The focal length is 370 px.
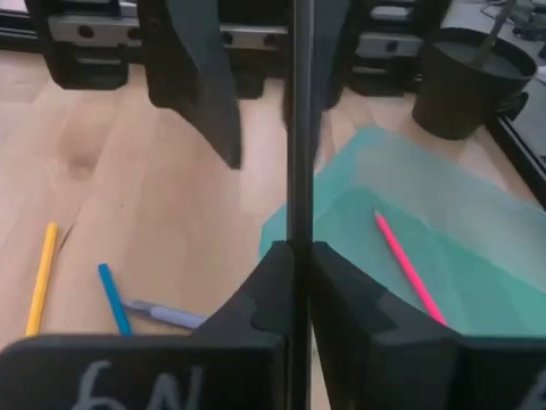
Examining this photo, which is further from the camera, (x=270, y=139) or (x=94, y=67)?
(x=270, y=139)

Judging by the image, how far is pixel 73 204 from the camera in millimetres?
318

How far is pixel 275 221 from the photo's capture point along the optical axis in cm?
25.6

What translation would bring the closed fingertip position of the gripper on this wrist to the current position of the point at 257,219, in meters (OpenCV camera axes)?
(-0.021, -0.005, 0.235)

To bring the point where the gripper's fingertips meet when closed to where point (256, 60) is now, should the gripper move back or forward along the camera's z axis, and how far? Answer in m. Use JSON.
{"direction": "forward", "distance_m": 0.076}

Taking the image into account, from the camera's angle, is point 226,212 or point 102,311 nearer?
point 102,311

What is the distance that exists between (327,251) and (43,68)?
0.489 meters

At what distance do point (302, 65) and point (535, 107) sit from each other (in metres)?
2.555

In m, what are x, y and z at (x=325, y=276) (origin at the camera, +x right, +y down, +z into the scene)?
(0.012, 0.016, 0.084)

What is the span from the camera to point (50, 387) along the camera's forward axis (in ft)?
0.111

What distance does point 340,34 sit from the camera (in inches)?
6.19

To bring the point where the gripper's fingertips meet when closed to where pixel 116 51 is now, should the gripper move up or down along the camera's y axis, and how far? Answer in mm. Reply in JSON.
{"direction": "up", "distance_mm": 92}

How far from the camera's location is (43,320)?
0.820 ft

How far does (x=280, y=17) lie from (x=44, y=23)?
10.0cm

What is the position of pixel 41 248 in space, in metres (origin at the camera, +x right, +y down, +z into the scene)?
(-0.184, 0.035, 0.285)

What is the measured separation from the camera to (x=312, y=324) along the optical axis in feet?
0.321

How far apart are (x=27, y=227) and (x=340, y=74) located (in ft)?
0.901

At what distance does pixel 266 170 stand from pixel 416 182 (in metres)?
0.150

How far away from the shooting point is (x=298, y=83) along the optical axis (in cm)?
9.5

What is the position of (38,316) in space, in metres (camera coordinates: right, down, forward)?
(-0.163, 0.077, 0.249)

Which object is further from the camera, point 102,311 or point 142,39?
point 102,311

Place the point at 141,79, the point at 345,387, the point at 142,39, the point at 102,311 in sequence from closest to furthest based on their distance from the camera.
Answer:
the point at 345,387 → the point at 142,39 → the point at 102,311 → the point at 141,79

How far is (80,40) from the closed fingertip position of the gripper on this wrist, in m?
0.136

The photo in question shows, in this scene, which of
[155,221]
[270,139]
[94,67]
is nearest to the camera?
[94,67]

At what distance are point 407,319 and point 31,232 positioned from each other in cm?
31.6

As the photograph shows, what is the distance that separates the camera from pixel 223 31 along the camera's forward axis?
165mm

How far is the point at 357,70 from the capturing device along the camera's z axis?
0.203 metres
